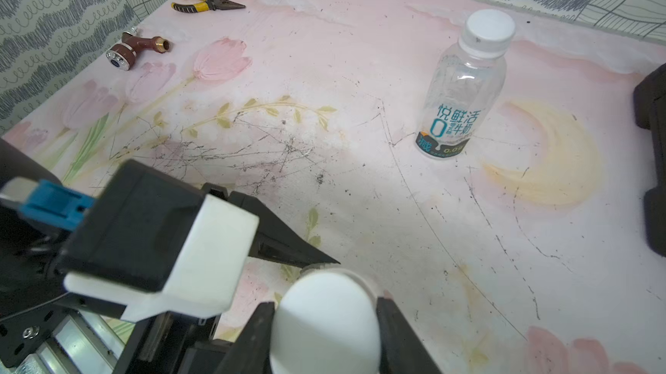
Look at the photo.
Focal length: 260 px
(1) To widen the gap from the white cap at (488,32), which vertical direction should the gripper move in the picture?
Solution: Down
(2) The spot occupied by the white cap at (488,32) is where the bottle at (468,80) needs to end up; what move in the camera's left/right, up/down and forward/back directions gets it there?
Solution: 0.1 cm right, then 2.8 cm up, then 2.8 cm back
